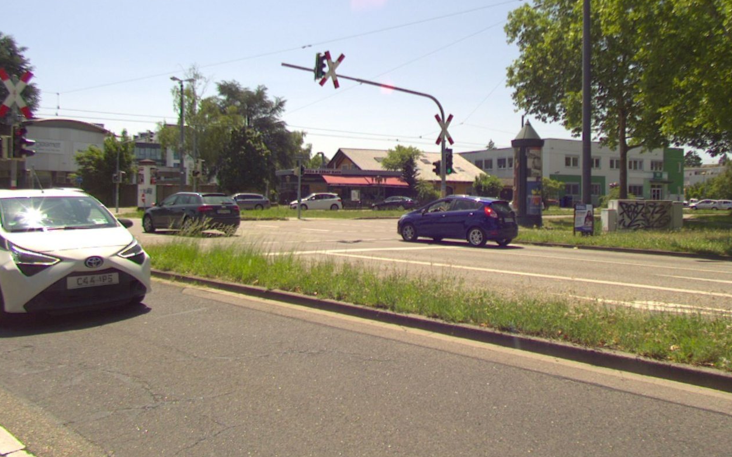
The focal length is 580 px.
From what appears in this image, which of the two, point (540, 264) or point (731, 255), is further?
point (731, 255)

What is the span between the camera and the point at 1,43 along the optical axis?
63.2 metres

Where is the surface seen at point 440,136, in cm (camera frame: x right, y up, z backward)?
(303, 359, -2317)

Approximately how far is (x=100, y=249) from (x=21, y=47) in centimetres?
6925

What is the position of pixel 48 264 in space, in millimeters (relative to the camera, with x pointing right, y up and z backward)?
(-3857, -403, -7416)

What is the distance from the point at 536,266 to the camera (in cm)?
1096

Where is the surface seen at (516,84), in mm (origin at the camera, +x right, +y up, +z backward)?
(9312, 8630, -34994)

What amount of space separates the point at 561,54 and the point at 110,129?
156 ft

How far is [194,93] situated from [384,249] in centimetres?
4707

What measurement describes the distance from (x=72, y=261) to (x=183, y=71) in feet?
178

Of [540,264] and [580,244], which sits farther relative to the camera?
[580,244]

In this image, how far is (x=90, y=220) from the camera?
832 cm

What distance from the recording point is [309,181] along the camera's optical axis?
2544 inches

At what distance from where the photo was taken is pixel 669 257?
13.6 m

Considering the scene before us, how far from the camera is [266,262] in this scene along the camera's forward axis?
8865mm

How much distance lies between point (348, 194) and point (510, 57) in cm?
3336

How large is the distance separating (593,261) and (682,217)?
12758 millimetres

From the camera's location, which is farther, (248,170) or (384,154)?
(384,154)

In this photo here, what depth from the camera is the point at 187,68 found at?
57539 millimetres

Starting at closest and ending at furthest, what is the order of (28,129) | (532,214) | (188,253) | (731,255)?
(188,253) < (731,255) < (532,214) < (28,129)

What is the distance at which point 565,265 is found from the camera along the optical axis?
11.1m

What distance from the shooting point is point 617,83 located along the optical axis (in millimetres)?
31396

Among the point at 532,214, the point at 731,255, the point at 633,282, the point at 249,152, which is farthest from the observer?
the point at 249,152
